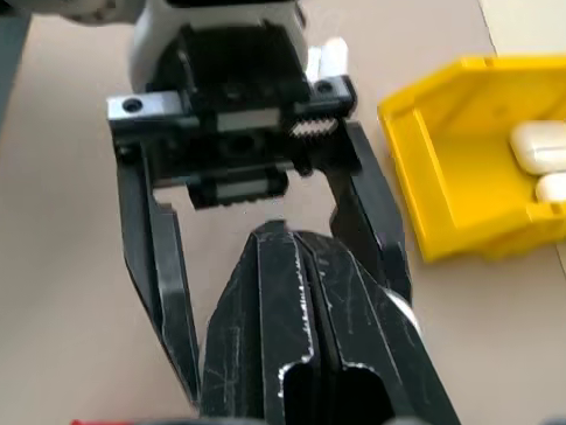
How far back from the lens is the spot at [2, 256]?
approximately 25.6 centimeters
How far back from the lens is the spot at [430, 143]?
approximately 29.1 centimeters
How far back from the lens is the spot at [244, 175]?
approximately 16.1 centimeters
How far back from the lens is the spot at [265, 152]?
approximately 15.9 centimeters
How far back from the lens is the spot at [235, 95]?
approximately 13.6 centimeters
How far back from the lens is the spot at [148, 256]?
approximately 13.0 centimeters
